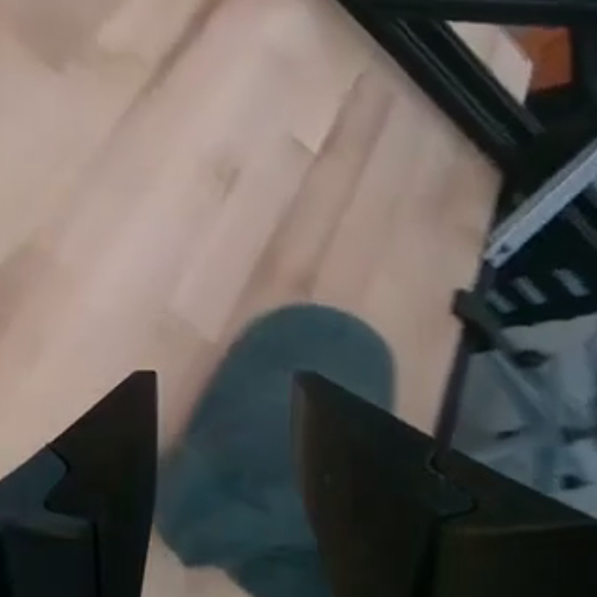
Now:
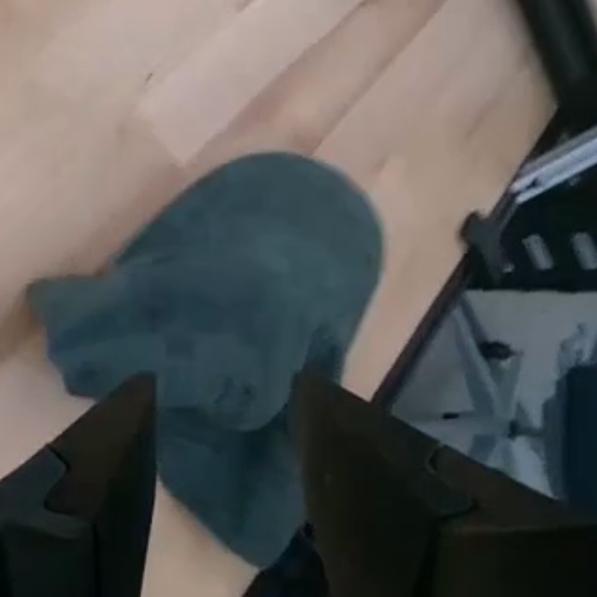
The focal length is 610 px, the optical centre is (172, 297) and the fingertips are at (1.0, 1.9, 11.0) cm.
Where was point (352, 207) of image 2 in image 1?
[357, 336]
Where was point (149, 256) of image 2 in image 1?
[208, 426]
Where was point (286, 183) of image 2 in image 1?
[300, 332]
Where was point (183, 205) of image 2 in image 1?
[225, 375]
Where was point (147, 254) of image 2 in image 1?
[206, 425]
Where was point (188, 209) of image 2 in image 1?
[230, 377]
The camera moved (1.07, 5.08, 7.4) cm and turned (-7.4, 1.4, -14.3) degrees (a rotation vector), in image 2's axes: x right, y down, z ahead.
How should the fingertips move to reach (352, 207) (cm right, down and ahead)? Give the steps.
Match in image 1: (357, 336)
Lens distortion: small
Corrected for the turn = (357, 336) rotated by (7.4, -1.4, 14.3) degrees = (335, 300)
Disparity in y = 300 − 207 = 93 px
Pixels from centre = 300 − 297 = 3 px
Depth = (focal length × move down − pixels from centre × move ahead) / disparity = (610 × 5.08 − 3 × 7.4) / 93 = (3098.8 − 22.2) / 93 = 3076.6 / 93 = 33.1 cm
Right of the camera = (x − centre x) × depth / focal length = (352 − 172) × 33.1 / 610 = 9.8 cm
Down from the camera = (y − centre y) × depth / focal length = (207 − 297) × 33.1 / 610 = -4.9 cm
Offset = (right, down, depth) − fingertips = (9.8, -4.9, 33.1) − (1.0, 1.9, 11.0) = (8.8, -6.8, 22.1) cm
Between the fingers? no
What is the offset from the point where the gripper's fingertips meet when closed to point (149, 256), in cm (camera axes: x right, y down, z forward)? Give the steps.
Match in image 1: (208, 426)
Lens distortion: small
Corrected for the turn = (208, 426) rotated by (7.4, -1.4, 14.3) degrees = (170, 349)
Disparity in y = 349 − 256 = 93 px
Pixels from centre = 349 − 297 = 52 px
Depth = (focal length × move down − pixels from centre × move ahead) / disparity = (610 × 5.08 − 52 × 7.4) / 93 = (3098.8 − 384.8) / 93 = 2714 / 93 = 29.2 cm
Right of the camera = (x − centre x) × depth / focal length = (149 − 172) × 29.2 / 610 = -1.1 cm
Down from the camera = (y − centre y) × depth / focal length = (256 − 297) × 29.2 / 610 = -2.0 cm
Offset = (right, down, depth) − fingertips = (-1.1, -2.0, 29.2) − (1.0, 1.9, 11.0) = (-2.1, -3.9, 18.2) cm
Between the fingers? no
